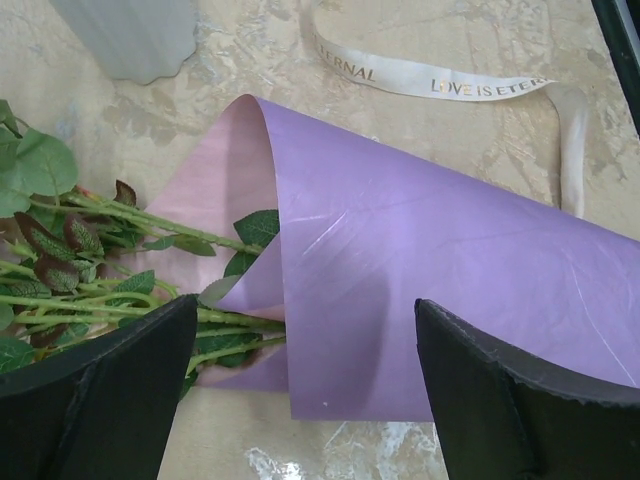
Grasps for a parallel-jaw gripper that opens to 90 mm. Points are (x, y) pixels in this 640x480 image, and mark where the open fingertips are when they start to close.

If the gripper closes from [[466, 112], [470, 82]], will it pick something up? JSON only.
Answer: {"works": false, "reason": "misses"}

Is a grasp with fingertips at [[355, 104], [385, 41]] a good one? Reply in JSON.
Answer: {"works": true}

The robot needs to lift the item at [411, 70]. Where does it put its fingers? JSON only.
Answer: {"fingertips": [[366, 93], [379, 53]]}

